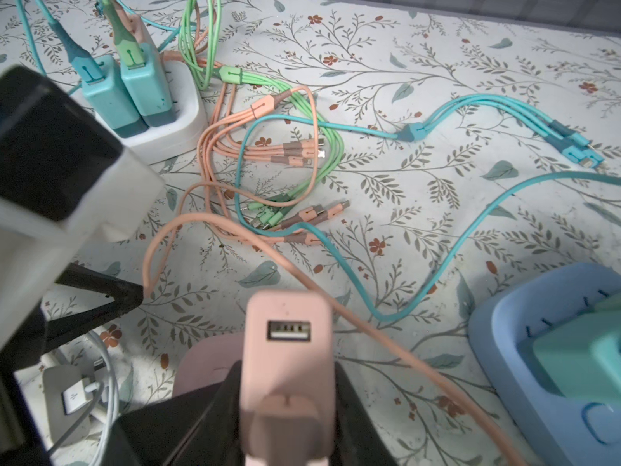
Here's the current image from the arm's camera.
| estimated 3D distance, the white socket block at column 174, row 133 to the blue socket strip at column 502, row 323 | 0.280 meters. |
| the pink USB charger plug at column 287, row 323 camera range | 0.075 meters. |
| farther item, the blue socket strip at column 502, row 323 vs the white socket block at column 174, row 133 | The white socket block. |
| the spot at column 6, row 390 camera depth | 0.077 meters. |
